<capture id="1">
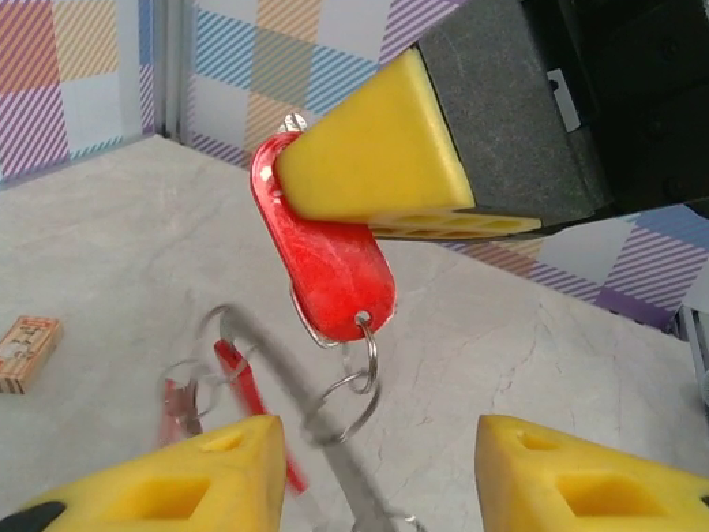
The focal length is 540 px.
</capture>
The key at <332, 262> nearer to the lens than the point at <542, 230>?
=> yes
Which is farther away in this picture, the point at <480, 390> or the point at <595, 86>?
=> The point at <480, 390>, I'd say.
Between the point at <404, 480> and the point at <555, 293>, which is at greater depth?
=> The point at <555, 293> is more distant.
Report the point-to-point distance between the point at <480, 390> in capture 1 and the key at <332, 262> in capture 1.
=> Approximately 36.3 cm.
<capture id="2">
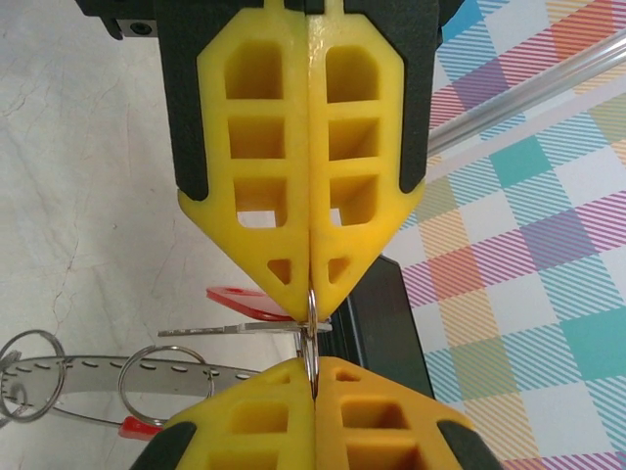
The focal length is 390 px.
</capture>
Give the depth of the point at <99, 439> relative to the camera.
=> The camera is 25.2 cm from the point at <99, 439>.
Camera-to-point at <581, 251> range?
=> Approximately 60.9 cm.
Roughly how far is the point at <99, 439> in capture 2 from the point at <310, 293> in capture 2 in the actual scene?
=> About 25.1 cm apart.
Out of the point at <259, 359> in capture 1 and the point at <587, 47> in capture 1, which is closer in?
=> It's the point at <587, 47> in capture 1.
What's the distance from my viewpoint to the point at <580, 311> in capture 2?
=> I'd say 57.7 cm.
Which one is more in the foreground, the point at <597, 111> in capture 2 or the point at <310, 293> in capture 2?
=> The point at <310, 293> in capture 2 sits closer.
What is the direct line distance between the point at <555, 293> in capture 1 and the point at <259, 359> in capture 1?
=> 34.5 cm or so.
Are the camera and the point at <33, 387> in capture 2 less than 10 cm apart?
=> no
